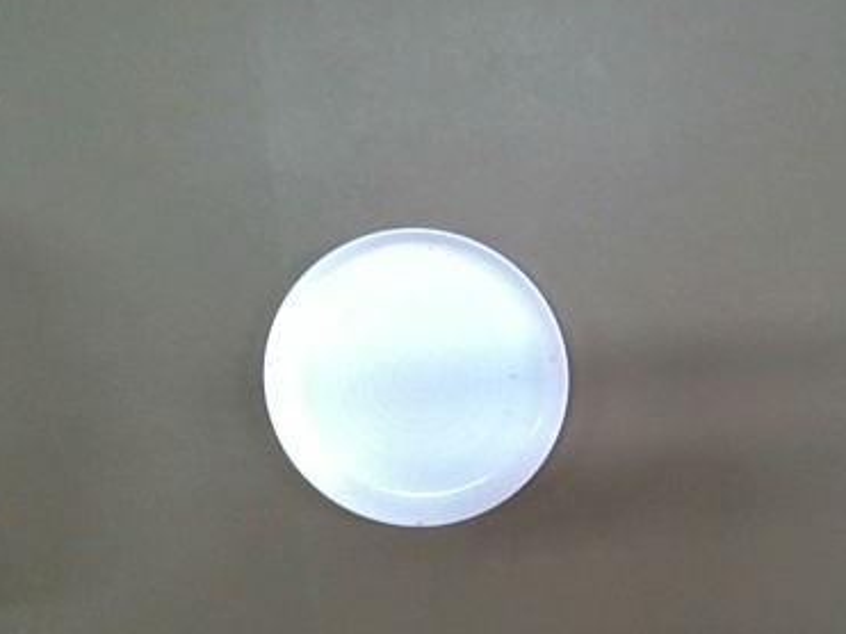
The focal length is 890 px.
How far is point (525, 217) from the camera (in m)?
0.538
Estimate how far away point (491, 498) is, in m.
0.551
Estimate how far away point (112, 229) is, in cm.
53.5
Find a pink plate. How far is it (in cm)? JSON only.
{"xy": [413, 379], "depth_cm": 55.1}
